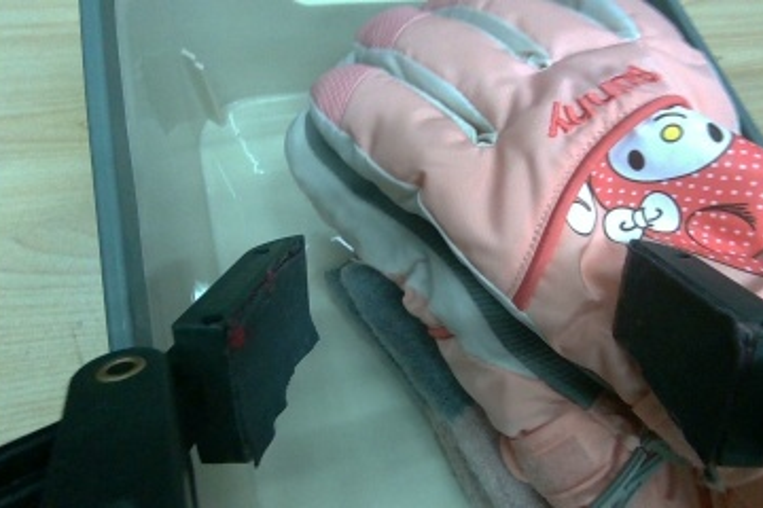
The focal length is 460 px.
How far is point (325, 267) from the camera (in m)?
0.196
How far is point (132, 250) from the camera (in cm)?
10.5
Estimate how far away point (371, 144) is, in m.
0.114
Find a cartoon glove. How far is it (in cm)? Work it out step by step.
Pixel: (522, 117)
Edge pixels: (446, 357), (739, 137)
Size in the image = sqrt((739 - 446)^2 + (357 - 137)^2) = 366 px
Real size ≈ 8.4 cm
Distance = focal length * real size / size in the image = 460 * 8.4 / 366 = 10.6 cm
